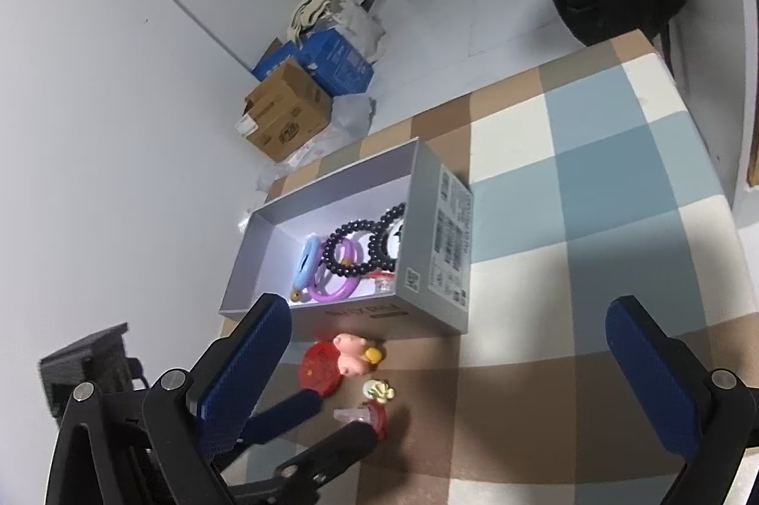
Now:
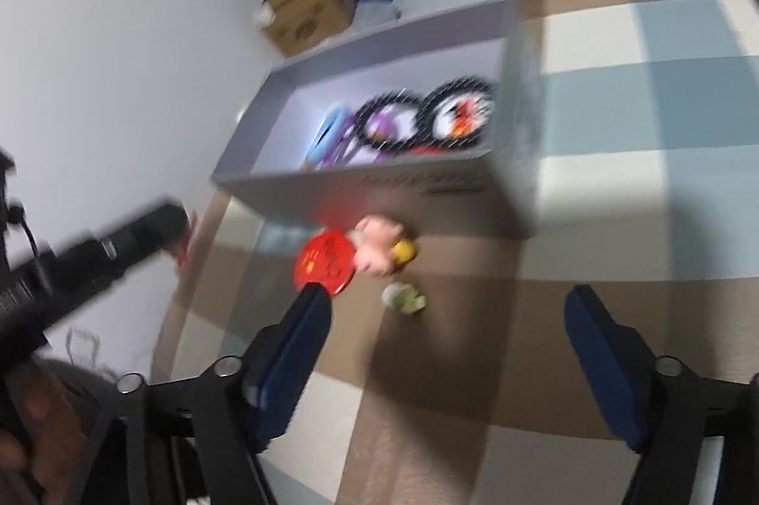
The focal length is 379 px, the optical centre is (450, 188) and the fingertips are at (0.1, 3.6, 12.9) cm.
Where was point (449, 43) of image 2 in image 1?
[383, 179]
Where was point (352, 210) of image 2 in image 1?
[329, 329]
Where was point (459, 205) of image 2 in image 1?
[402, 320]
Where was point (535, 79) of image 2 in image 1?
[456, 196]
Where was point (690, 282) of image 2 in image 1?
[593, 354]
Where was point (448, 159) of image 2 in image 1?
[374, 296]
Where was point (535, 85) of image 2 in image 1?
[457, 202]
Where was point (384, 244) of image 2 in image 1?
[356, 353]
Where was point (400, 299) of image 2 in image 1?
[376, 392]
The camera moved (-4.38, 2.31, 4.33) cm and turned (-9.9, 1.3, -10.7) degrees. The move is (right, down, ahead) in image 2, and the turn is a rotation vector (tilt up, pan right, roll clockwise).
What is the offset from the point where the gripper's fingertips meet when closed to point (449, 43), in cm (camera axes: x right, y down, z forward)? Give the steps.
In image 1: (383, 179)
Lens distortion: small
Without the rotation = (383, 179) rotated by (9.9, -1.3, 10.7) degrees = (382, 99)
Shift in x = 382 − 449 = -67 px
Pixels from centre = 382 − 450 = -68 px
Depth = (focal length × move right − pixels from centre × move ahead) ÷ shift = (379 × (-4.38) − (-68) × 4.33) ÷ (-67) = (-1660.02 − (-294.44)) ÷ (-67) = -1365.58 ÷ (-67) = 20.4 cm
Right of the camera ≈ 0.0 cm
Down from the camera ≈ -8.3 cm
From the fingertips = (right, down, depth) − fingertips = (0.0, -8.3, 20.4) − (0.1, 3.6, 12.9) = (-0.1, -11.9, 7.5) cm
Between the fingers? no
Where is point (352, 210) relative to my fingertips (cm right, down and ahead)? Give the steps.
In image 1: (329, 329)
Lens distortion: too large to triangulate
Depth ≈ 18.0 cm
Right of the camera = (x − centre x) × depth ÷ focal length = (352 − 450) × 18.0 ÷ 379 = -4.7 cm
Down from the camera = (y − centre y) × depth ÷ focal length = (210 − 188) × 18.0 ÷ 379 = 1.0 cm
From the fingertips = (right, down, depth) − fingertips = (-4.7, 1.0, 18.0) − (0.1, 3.6, 12.9) = (-4.8, -2.6, 5.1) cm
Between the fingers? no
